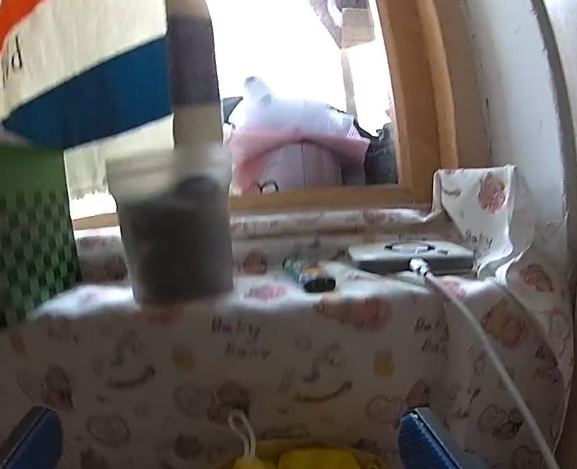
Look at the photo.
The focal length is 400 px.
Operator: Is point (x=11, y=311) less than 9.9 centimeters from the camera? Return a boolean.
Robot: False
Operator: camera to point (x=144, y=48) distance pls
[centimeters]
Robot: 25.5 centimeters from the camera.
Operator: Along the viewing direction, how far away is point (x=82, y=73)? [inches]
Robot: About 10.7 inches from the camera.
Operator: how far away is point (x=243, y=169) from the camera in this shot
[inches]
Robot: 17.2 inches or so.
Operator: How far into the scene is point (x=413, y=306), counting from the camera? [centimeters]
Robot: The camera is 24.6 centimeters from point (x=413, y=306).
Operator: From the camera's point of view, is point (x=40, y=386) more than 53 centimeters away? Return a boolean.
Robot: False
